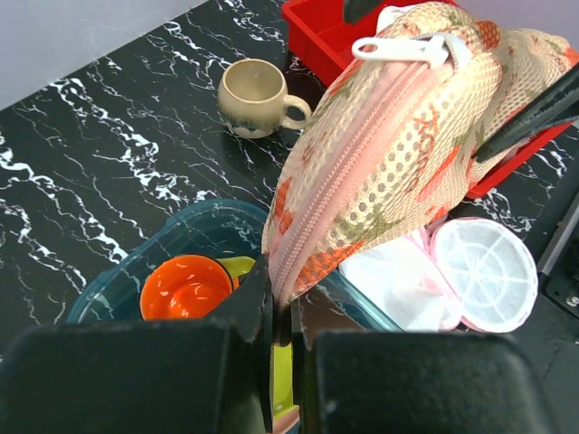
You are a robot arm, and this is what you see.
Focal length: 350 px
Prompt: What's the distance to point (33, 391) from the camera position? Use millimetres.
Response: 30 millimetres

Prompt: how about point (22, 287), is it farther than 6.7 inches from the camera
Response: yes

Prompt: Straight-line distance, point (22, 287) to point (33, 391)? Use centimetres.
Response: 49.6 centimetres

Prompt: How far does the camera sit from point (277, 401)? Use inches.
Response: 14.5 inches

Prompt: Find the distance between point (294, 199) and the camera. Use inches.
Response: 3.7 inches

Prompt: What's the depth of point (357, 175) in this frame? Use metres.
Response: 0.085 metres

